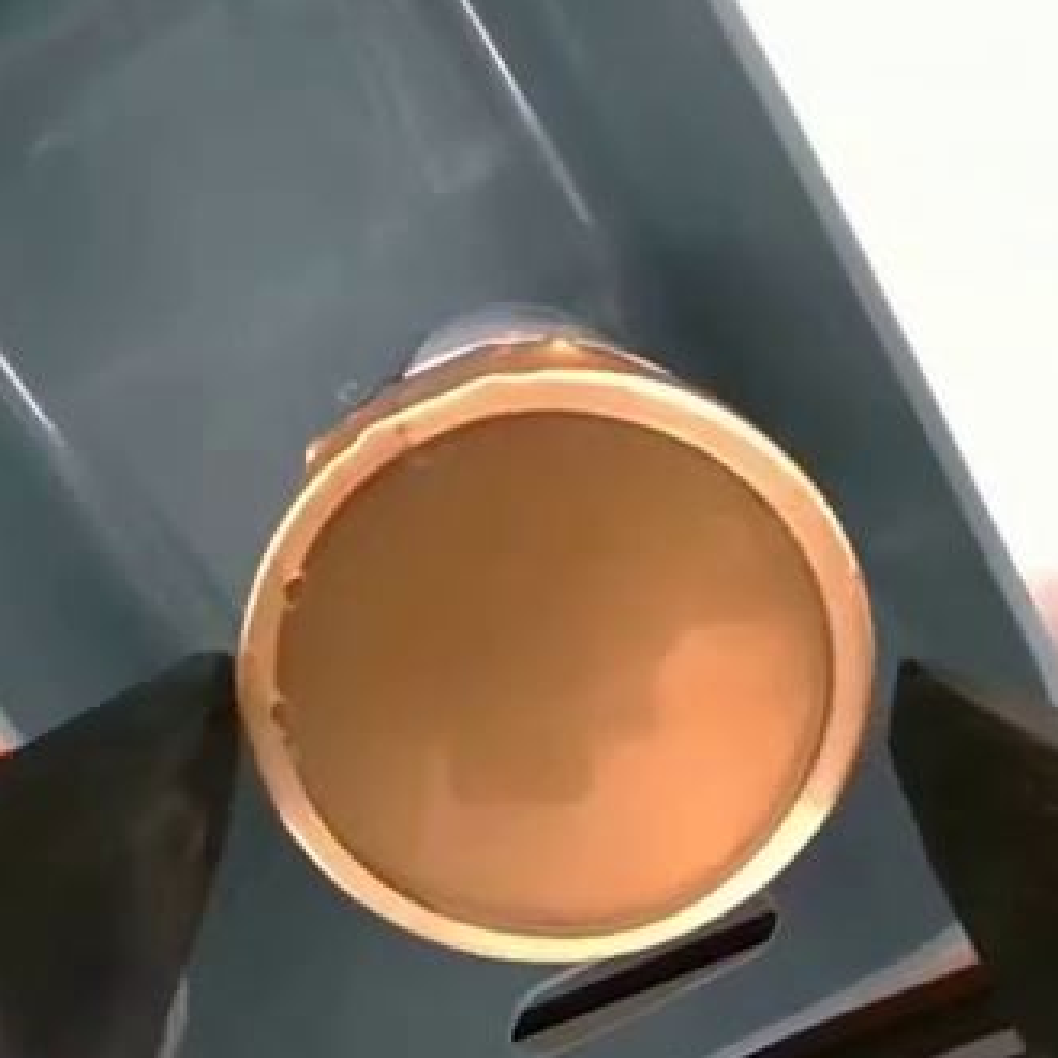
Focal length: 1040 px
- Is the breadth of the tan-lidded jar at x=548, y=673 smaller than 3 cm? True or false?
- False
